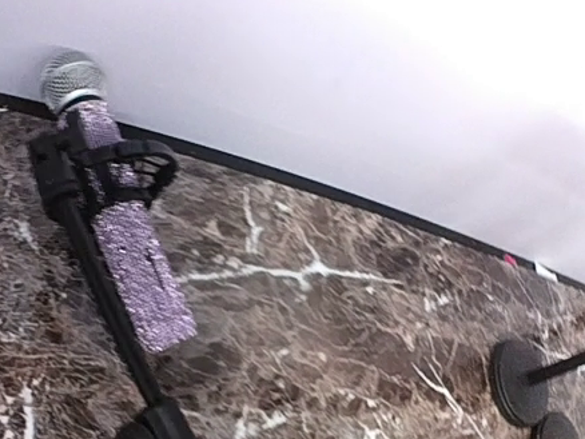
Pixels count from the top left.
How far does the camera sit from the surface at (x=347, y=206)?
48.4 cm.

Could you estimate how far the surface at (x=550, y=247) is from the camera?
63.4 cm.

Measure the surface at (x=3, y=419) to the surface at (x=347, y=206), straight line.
37.7 cm.

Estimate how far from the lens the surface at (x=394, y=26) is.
34.3 cm.

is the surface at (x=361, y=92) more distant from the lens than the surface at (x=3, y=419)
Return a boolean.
True

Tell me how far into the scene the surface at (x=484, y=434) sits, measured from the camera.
41.4 cm.

